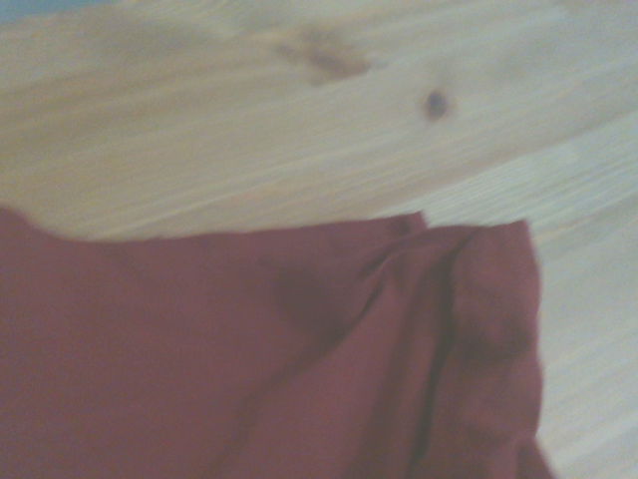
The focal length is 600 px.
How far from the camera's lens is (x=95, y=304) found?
257 millimetres

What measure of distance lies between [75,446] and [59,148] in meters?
0.14

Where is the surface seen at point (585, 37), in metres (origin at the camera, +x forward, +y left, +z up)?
(0.369, -0.163, 0.127)

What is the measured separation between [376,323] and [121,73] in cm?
17.9

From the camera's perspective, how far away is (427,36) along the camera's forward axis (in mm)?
351

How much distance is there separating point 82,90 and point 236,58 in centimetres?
8.0

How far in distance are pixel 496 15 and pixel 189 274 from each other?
244 mm

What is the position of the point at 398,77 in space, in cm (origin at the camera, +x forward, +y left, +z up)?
(33.7, -4.6, 9.4)

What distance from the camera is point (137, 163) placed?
0.29 metres

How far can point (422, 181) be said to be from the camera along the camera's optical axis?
0.31m

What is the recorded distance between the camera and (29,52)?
0.30 metres

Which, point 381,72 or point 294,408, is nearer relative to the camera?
point 294,408

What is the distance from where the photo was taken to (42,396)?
0.783 feet

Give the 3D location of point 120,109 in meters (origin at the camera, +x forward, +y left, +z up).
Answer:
(0.300, 0.097, 0.068)

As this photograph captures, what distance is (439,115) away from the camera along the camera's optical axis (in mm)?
333

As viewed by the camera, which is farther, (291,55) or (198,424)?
(291,55)

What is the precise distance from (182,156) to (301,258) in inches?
3.10

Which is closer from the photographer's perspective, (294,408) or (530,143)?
(294,408)

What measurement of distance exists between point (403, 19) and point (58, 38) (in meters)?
0.19

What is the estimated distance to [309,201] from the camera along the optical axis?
29.9 cm

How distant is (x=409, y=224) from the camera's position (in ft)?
0.98
